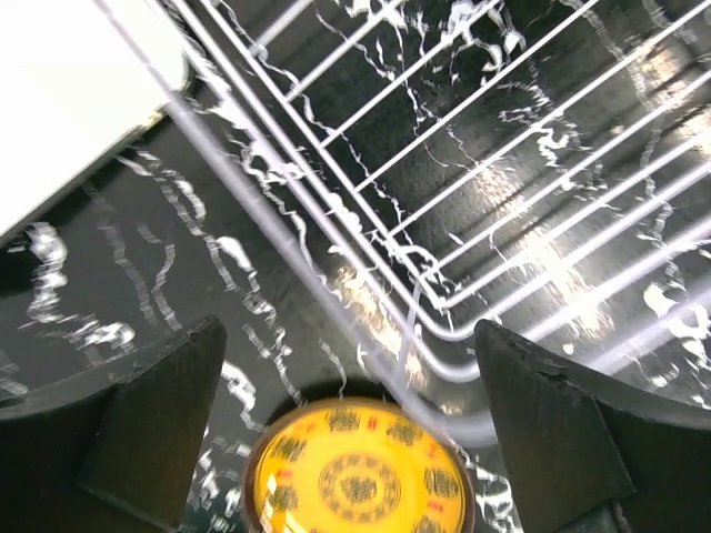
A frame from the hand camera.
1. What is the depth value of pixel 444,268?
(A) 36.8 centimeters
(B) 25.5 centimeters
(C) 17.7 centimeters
(B)
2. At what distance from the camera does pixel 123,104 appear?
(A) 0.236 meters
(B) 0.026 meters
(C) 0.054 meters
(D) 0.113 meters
(A)
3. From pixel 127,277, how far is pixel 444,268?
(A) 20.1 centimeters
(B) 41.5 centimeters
(A)
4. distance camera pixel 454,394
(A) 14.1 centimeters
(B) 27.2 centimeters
(B)
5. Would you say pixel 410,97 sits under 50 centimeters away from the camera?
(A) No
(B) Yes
(B)
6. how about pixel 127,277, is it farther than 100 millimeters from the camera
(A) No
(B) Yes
(B)
